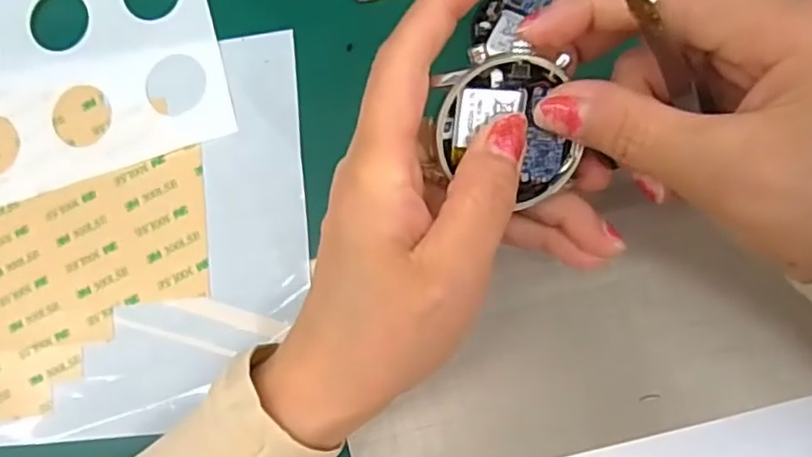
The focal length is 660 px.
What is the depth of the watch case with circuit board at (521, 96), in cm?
19.5
